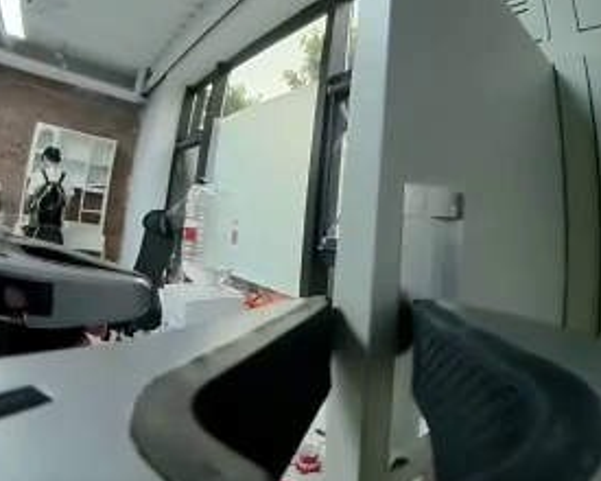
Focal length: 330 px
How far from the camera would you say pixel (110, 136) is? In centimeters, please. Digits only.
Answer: 389.7
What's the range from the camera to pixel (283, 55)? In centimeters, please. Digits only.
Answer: 211.7
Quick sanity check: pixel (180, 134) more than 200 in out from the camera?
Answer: nope
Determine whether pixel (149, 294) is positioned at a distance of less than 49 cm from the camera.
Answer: yep
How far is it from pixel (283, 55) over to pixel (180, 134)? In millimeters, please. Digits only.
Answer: 2024
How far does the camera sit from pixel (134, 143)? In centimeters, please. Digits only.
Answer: 405.6
